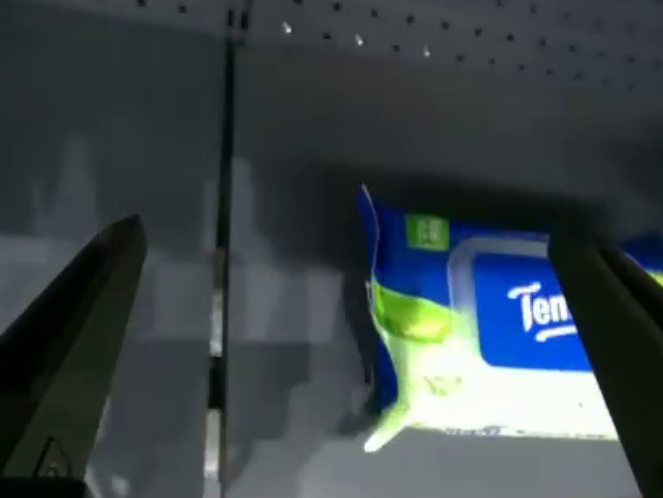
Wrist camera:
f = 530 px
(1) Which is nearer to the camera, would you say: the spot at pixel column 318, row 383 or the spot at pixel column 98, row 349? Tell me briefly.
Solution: The closer one is the spot at pixel column 98, row 349.
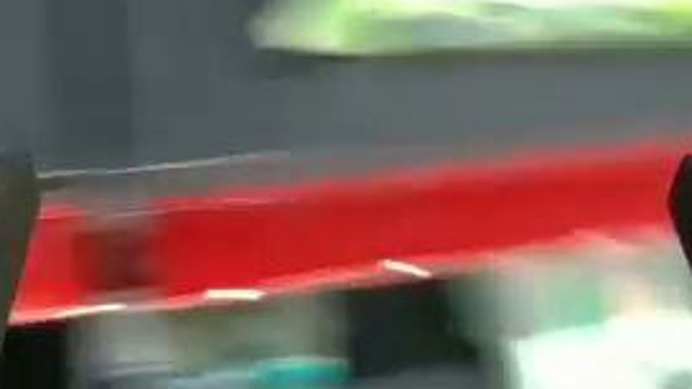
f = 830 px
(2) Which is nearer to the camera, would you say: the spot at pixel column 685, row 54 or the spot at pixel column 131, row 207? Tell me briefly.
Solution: The closer one is the spot at pixel column 131, row 207.
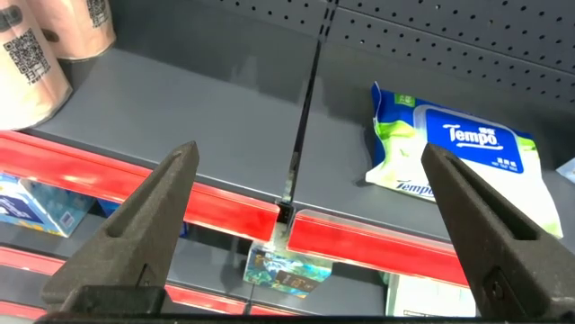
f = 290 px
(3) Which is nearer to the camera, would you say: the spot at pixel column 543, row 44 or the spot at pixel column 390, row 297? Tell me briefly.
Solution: The closer one is the spot at pixel column 543, row 44.
